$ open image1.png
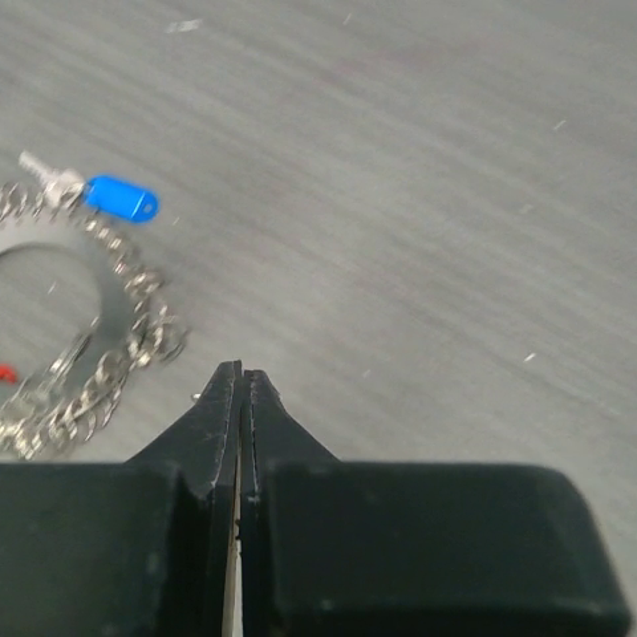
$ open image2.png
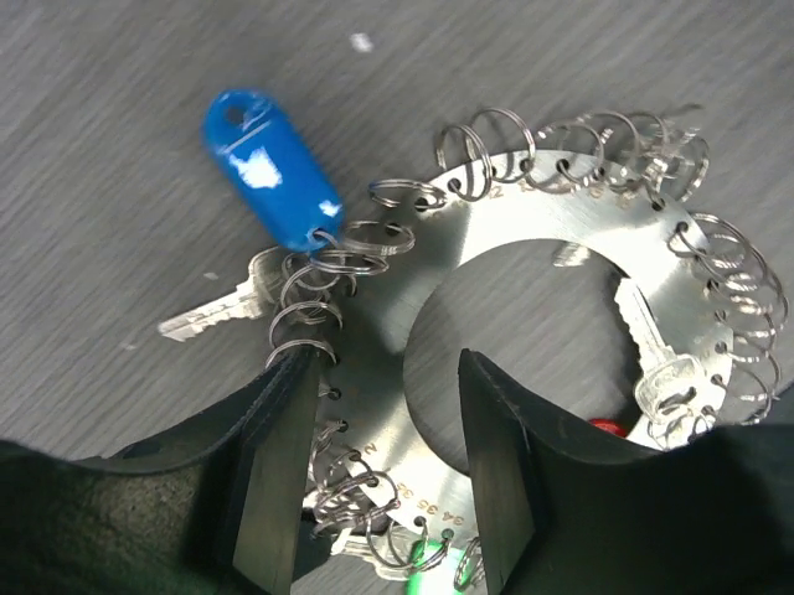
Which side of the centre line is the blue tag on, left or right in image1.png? Left
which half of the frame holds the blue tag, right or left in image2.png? Left
